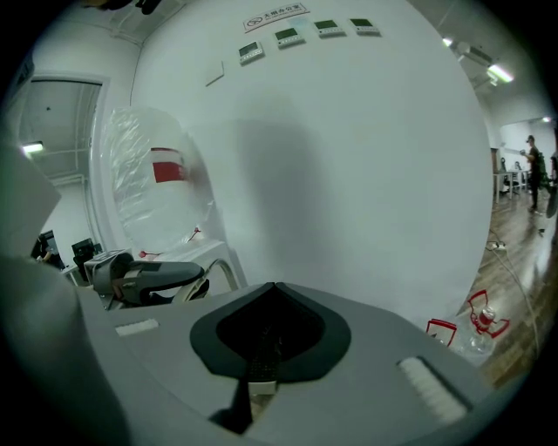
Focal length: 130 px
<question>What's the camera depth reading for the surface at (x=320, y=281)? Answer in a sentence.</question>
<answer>I'd say 38.1 centimeters.</answer>
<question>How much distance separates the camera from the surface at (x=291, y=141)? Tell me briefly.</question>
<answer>29.3 centimeters.</answer>
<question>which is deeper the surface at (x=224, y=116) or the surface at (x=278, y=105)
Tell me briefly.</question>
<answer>Probably the surface at (x=224, y=116).</answer>
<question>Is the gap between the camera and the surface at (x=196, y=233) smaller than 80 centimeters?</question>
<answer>yes</answer>
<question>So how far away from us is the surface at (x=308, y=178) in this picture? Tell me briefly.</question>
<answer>Somewhere near 30.8 centimeters.</answer>
